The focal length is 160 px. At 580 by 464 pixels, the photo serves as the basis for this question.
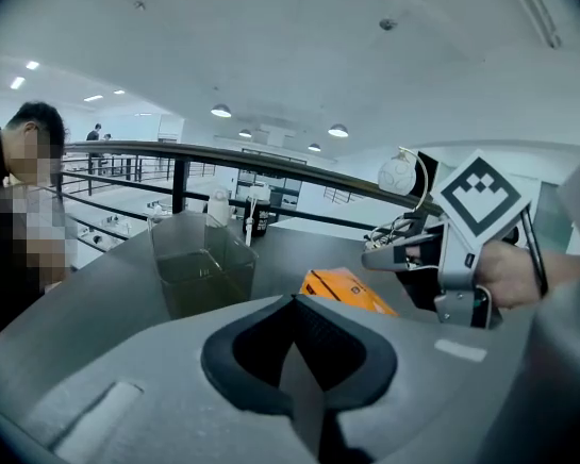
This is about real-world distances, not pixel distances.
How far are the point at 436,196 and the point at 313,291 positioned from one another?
0.684 ft

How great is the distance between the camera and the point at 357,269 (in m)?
0.449

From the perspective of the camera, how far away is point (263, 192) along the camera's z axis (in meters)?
0.489

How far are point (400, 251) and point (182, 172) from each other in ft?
2.817

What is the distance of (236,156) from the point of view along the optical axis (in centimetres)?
63.7

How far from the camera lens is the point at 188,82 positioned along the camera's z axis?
2480 mm

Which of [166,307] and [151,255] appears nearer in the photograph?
[166,307]

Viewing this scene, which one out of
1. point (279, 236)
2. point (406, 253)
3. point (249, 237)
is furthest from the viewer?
point (279, 236)

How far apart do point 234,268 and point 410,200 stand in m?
0.897

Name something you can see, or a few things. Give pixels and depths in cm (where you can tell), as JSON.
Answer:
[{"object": "pack", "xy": [345, 291]}, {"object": "holder", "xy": [203, 262], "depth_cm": 34.2}]

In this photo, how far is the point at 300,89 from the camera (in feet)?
9.856

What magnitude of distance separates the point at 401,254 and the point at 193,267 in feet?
1.225

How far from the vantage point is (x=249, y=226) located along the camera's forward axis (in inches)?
19.08

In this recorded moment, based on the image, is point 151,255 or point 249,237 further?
point 249,237

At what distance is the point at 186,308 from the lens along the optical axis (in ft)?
0.568

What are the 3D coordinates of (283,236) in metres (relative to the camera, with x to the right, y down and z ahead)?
(-0.022, 0.017, 0.563)

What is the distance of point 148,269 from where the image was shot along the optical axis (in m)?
0.260

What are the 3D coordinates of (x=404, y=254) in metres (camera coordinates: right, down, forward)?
(0.125, 0.027, 0.154)
